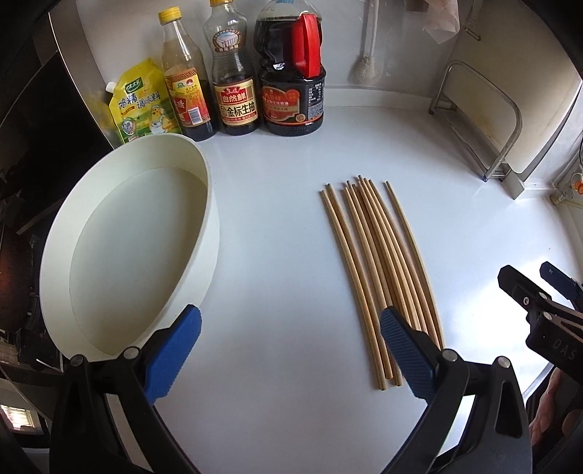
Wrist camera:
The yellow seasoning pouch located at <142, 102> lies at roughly 270 millimetres from the camera.
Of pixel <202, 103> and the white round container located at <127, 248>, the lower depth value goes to the white round container located at <127, 248>.
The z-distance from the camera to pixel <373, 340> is 192 millimetres.
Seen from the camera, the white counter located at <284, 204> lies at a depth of 267 millimetres.
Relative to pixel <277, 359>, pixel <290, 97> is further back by 69 millimetres.
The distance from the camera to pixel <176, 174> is 267 millimetres.
